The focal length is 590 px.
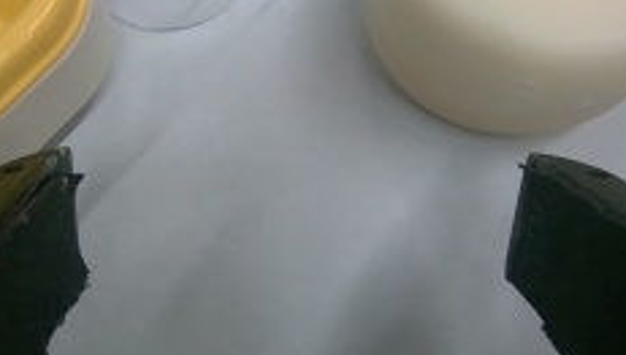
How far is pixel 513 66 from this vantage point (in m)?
0.108

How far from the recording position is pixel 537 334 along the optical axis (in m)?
0.125

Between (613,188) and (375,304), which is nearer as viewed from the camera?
(613,188)

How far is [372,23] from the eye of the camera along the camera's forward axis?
0.419 ft

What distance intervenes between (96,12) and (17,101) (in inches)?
1.04

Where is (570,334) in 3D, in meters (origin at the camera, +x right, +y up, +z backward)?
(0.034, -0.021, -0.084)

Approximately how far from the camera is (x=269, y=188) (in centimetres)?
13.4

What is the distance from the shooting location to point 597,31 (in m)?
0.106

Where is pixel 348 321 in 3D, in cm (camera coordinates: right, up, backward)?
(0.7, -3.0, -12.5)

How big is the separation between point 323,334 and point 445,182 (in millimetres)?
43

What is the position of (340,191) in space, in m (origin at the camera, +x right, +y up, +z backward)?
(0.006, -0.003, -0.134)

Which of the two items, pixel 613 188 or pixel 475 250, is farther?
pixel 475 250

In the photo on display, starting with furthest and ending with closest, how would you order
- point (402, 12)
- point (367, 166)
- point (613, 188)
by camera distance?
point (367, 166), point (402, 12), point (613, 188)

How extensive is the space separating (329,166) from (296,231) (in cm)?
1.7

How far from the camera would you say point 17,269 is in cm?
6.9

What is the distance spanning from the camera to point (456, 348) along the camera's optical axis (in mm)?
124

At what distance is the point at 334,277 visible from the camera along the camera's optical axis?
0.419ft

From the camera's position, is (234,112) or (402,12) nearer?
(402,12)

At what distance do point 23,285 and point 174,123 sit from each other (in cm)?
7.3

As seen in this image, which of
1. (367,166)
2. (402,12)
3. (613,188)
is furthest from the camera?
(367,166)

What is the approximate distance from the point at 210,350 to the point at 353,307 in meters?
0.031

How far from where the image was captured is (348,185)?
0.134 metres
